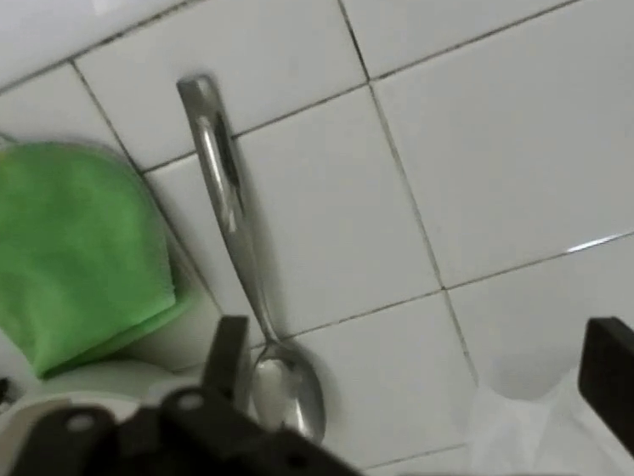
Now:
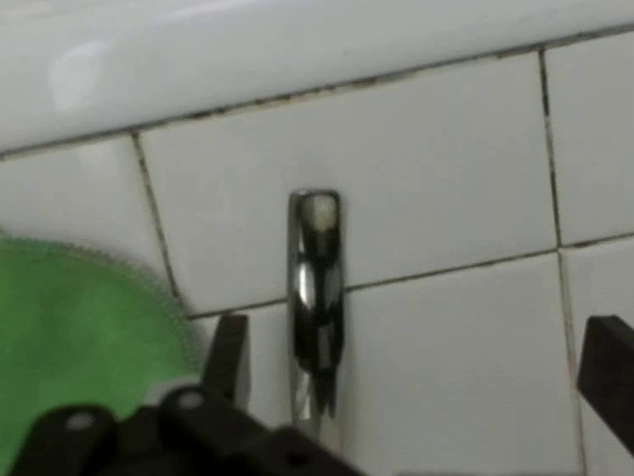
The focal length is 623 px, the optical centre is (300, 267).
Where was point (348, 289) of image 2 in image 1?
[234, 137]
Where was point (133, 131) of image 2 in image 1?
[71, 60]
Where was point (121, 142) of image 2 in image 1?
[66, 68]
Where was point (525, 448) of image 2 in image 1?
[380, 217]
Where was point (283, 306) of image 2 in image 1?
[195, 155]
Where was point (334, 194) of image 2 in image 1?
[206, 75]
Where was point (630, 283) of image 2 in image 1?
[424, 96]
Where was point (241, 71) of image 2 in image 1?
[124, 5]
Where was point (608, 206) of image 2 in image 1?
[396, 46]
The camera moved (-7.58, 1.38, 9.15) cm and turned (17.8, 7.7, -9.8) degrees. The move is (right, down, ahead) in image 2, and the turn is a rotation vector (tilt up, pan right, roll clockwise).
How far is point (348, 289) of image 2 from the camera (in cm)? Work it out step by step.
Match in image 1: (234, 137)
Lens distortion: small
Corrected for the turn = (234, 137) rotated by (-17.8, -7.7, 9.8) degrees = (156, 315)
Disparity in x = 156 - 348 = -192 px
Pixels from centre = 156 - 300 = -144 px
Depth = (focal length * move right - pixels from centre * move ahead) / disparity = (623 * (-7.58) - (-144) * 9.15) / (-192) = (-4722.34 - (-1317.6)) / (-192) = -3404.74 / (-192) = 17.7 cm
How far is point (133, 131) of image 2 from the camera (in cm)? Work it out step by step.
Match in image 1: (71, 60)
Lens distortion: small
Corrected for the turn = (71, 60) rotated by (-17.8, -7.7, 9.8) degrees = (11, 212)
Disparity in x = 11 - 133 = -122 px
Pixels from centre = 11 - 300 = -289 px
Depth = (focal length * move right - pixels from centre * move ahead) / disparity = (623 * (-7.58) - (-289) * 9.15) / (-122) = (-4722.34 - (-2644.35)) / (-122) = -2077.99 / (-122) = 17.0 cm
